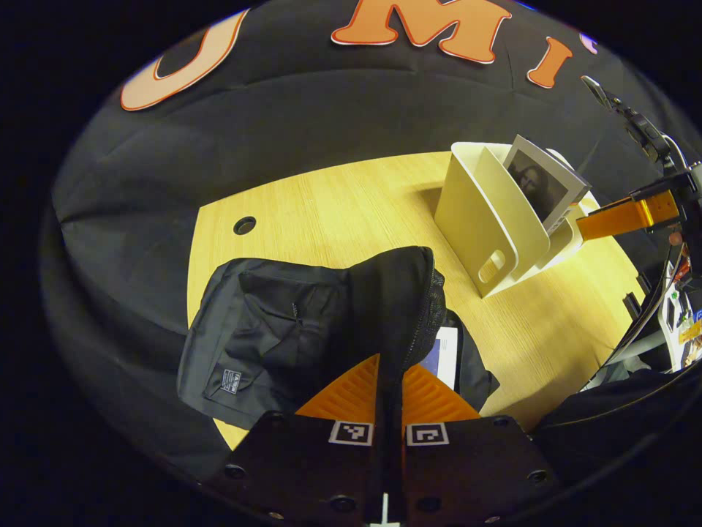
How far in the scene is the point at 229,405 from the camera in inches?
10.07

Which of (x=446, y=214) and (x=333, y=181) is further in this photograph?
(x=333, y=181)

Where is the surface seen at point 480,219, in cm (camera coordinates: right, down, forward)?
(19.6, -7.9, 31.1)

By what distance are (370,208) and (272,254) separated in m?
0.242

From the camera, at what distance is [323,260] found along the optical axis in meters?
0.447

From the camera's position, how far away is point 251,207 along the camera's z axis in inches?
21.73

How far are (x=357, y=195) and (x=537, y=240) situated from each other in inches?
15.85

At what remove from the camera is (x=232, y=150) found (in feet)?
1.401

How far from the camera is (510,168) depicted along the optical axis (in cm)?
31.3

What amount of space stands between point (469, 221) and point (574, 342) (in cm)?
38.2

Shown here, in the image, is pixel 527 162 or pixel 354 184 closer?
pixel 527 162

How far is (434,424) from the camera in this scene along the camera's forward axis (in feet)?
0.199

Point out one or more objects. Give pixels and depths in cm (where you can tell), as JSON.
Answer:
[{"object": "wooden table", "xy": [330, 204], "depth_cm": 52.9}, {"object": "black schoolbag", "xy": [264, 336], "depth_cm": 32.2}, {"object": "blue cover", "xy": [443, 354]}, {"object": "bookshelf", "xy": [484, 219], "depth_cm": 30.1}]

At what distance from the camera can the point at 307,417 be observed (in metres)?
0.069

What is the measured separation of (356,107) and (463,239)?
40.0 centimetres

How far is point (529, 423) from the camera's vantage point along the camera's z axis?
0.227 m

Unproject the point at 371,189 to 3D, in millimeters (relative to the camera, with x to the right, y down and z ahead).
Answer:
(47, -208, 548)

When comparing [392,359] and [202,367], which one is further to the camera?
[202,367]
